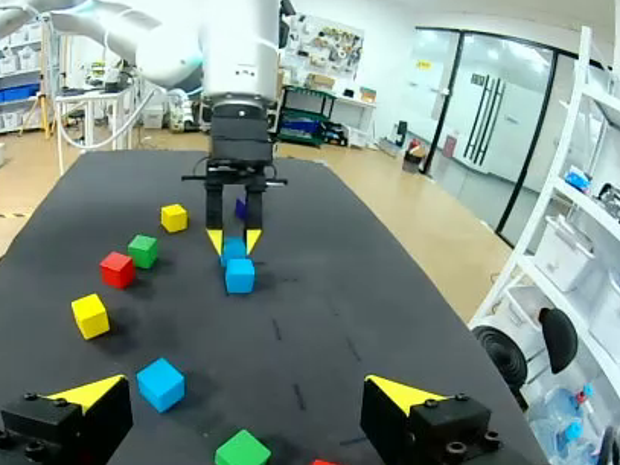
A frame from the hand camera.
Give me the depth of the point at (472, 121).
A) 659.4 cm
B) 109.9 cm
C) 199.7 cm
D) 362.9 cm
D)

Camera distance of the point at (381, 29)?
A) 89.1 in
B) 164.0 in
B)

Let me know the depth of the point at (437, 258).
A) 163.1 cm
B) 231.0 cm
B)

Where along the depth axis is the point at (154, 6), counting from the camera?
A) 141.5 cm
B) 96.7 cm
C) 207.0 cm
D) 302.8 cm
D)

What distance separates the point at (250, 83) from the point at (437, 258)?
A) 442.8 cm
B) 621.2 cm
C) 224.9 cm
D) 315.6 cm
C)

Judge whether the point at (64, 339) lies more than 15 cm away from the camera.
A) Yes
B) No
A)

